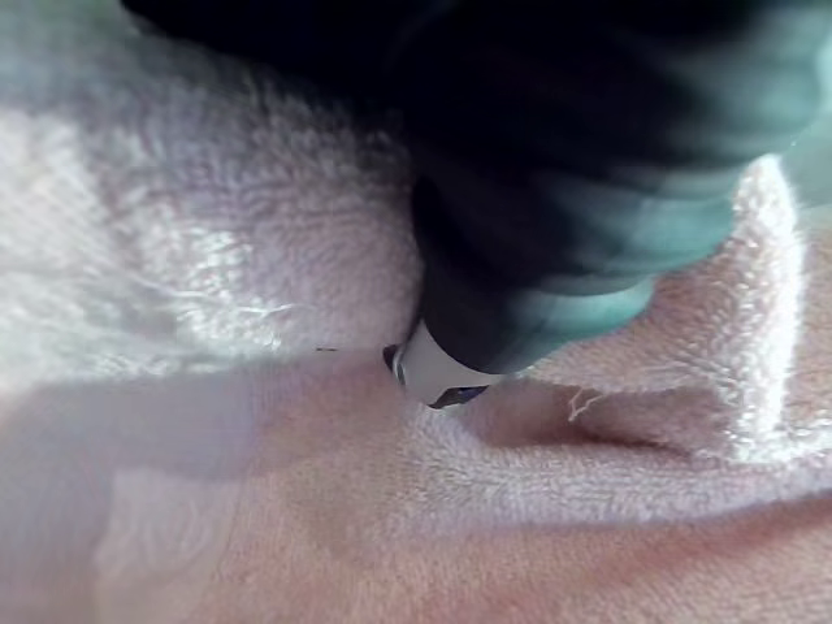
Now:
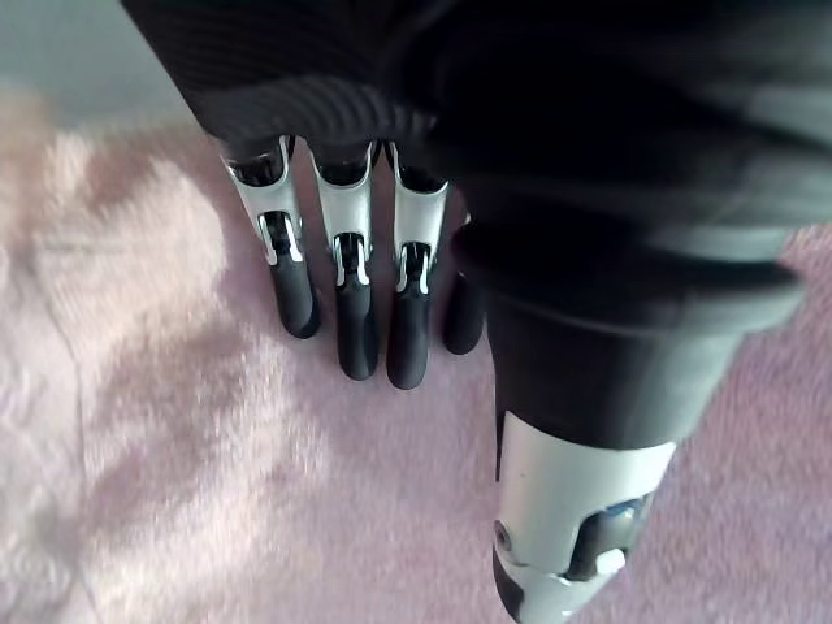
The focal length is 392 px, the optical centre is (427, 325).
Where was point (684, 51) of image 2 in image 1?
on the gripper
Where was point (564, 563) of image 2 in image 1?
moved
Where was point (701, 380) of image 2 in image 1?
moved
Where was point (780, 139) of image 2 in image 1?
moved
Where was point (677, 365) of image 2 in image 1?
moved
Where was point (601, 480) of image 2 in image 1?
moved
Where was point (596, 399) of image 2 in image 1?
on the gripper
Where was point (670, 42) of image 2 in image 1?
on the gripper
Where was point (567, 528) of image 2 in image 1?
moved
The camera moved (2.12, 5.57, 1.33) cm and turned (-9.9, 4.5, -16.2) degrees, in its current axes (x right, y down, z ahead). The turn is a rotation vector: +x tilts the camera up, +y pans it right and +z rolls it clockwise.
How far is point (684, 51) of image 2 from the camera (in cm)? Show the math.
Match in image 1: it moves with the camera, so can't triangulate
Depth by eye ≈ 4.3 cm
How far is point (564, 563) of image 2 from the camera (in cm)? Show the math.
Match in image 1: it moved, so can't triangulate
Depth by eye ≈ 7.0 cm
